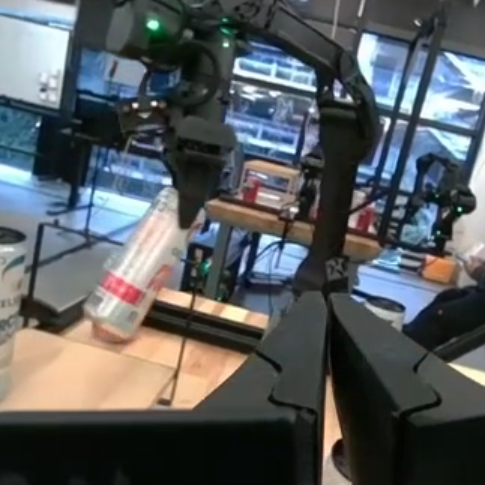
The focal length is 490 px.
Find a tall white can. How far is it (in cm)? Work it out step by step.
Location: (137, 268)
Opposite edges: (117, 251), (166, 281)
Size in the image = sqrt((166 - 117)^2 + (281 - 251)^2) = 57 px
Real size: about 5.9 cm
Distance = focal length * real size / size in the image = 490 * 5.9 / 57 = 50.7 cm
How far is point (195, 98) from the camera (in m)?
0.513
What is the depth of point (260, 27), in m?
0.536
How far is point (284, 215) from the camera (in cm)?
223.2
